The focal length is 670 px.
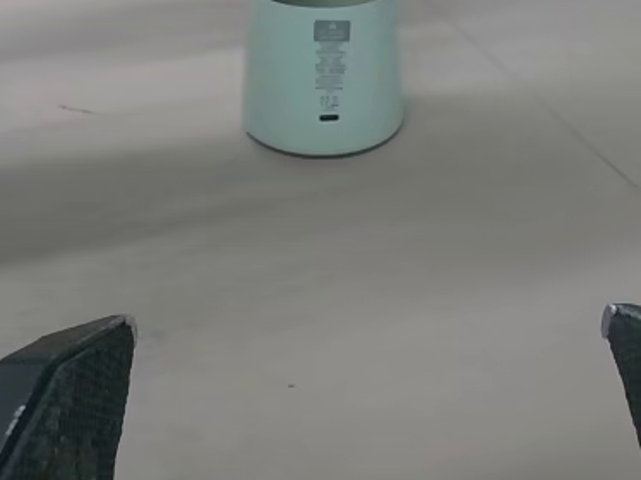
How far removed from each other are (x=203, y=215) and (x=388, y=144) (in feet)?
0.329

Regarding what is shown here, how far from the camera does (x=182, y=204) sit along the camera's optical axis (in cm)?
29.7

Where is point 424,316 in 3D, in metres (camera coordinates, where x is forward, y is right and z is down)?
(0.243, 0.037, 0.028)

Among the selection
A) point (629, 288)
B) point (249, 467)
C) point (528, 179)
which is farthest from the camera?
point (528, 179)

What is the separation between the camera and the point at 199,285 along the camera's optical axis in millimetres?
257

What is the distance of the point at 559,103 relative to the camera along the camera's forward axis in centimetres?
36.6

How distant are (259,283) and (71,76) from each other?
0.699 feet

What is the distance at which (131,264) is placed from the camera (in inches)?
10.50

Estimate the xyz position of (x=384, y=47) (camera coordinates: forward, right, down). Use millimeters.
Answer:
(300, 28, -84)

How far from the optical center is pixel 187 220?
0.944ft

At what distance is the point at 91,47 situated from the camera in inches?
16.60

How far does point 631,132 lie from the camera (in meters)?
0.343

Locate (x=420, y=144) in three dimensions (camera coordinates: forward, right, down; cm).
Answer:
(33.3, 4.9, -4.6)

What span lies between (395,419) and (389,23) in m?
0.176

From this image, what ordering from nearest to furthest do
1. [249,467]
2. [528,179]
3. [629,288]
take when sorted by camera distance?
[249,467] → [629,288] → [528,179]

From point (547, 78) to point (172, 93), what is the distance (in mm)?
212

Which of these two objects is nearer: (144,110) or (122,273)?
(122,273)

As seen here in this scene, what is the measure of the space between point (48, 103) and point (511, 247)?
0.256m

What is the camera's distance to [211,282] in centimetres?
25.9

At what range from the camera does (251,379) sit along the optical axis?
22.3 centimetres

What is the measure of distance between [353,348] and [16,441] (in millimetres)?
176

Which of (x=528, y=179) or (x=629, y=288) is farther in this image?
(x=528, y=179)

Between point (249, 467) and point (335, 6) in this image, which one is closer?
point (249, 467)
